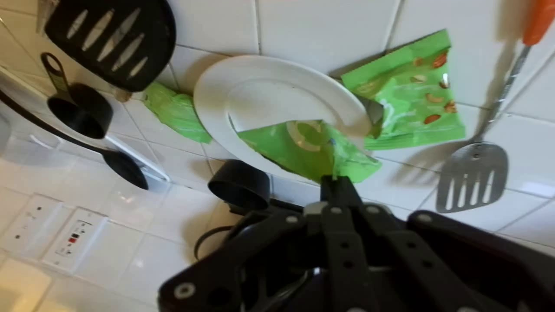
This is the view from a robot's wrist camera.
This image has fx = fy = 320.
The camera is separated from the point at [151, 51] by 31.1cm.
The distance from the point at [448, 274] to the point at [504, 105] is 24.7cm.
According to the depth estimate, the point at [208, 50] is 32.4cm from the camera.
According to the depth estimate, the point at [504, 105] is 26.9cm from the camera.
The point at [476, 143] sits 30.8cm from the camera.
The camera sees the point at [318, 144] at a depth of 17.8cm.
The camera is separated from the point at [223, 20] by 28.8cm.
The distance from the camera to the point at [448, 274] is 8.4cm.
